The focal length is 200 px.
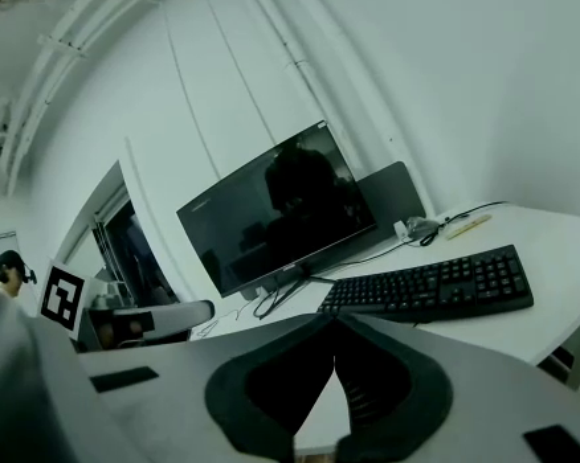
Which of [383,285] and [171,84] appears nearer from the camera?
[383,285]

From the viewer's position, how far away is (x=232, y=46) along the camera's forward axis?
78.5 cm

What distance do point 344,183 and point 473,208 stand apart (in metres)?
0.46

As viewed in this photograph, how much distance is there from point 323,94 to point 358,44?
309 mm

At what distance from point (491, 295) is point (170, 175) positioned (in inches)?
50.18

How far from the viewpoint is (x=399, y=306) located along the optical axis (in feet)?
1.06

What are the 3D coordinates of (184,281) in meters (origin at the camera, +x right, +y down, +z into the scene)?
(-0.588, 0.276, 1.092)

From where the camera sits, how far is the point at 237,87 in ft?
2.70

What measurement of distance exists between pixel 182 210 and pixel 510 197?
1.14 meters

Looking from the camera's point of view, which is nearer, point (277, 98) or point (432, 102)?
point (432, 102)

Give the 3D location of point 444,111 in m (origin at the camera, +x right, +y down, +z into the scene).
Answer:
(0.549, -0.444, 0.522)

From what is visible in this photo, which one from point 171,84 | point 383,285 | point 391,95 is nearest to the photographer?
point 383,285

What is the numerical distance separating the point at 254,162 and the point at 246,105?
0.42 m

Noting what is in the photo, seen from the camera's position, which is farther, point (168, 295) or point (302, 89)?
point (168, 295)

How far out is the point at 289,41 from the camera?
0.66 m

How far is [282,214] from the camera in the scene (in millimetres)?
640

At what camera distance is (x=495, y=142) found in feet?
1.15

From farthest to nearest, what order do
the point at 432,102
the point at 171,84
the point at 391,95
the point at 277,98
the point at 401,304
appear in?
1. the point at 171,84
2. the point at 277,98
3. the point at 391,95
4. the point at 432,102
5. the point at 401,304

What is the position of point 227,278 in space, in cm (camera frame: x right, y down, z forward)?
(-23.7, 17.5, 75.5)

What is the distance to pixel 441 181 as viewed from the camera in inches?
26.21

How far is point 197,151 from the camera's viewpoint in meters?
0.93

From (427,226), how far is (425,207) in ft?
0.48

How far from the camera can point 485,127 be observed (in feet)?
1.20
